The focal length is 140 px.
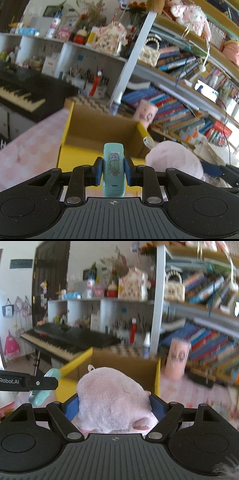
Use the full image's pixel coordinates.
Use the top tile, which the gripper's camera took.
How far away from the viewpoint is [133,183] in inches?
3.65

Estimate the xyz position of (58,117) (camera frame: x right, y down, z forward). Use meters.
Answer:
(-0.243, -0.010, 0.507)

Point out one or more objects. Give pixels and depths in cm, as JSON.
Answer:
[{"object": "teal stapler", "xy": [113, 169], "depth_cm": 12.9}, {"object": "pink patterned tablecloth", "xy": [22, 149], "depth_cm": 29.0}, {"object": "black keyboard piano", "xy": [9, 84], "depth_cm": 53.1}, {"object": "plush toy", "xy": [172, 162], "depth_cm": 16.1}]

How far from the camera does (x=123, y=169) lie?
5.08 inches

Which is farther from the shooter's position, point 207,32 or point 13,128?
point 13,128

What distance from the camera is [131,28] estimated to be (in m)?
0.67

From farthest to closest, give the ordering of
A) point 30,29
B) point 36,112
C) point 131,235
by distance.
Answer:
point 30,29, point 36,112, point 131,235

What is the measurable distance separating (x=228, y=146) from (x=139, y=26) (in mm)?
1024

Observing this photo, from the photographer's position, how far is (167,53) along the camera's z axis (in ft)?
2.16

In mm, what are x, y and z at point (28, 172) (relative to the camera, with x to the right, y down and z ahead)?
(-205, 119, 244)

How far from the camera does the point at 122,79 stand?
2.195 feet

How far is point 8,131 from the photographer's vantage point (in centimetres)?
92.1

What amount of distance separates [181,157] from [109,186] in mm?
104

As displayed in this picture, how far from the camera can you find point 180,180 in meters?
0.08

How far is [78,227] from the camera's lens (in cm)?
3.9

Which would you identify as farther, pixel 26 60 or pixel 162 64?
pixel 26 60

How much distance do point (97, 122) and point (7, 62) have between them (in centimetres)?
94.0

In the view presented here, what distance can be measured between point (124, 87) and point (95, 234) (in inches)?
26.74
